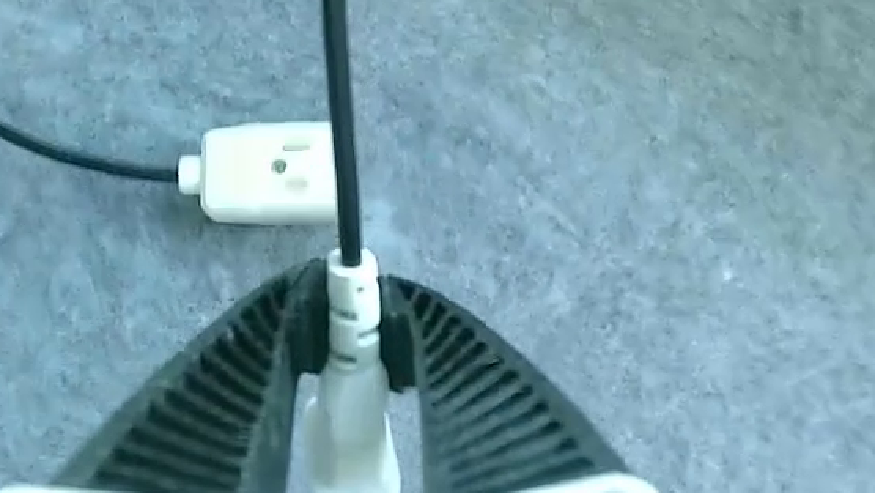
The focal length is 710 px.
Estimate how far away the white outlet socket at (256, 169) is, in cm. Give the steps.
Actual size ≈ 3.2 cm
Edges: (255, 123), (258, 224)
Apparent size = √((258 − 255)² + (224 − 123)²) = 101 px
Depth = focal length × actual size ÷ apparent size = 710 × 3.2 ÷ 101 = 22.5 cm
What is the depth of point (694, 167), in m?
0.261
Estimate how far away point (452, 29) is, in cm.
27.0
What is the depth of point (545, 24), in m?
0.275
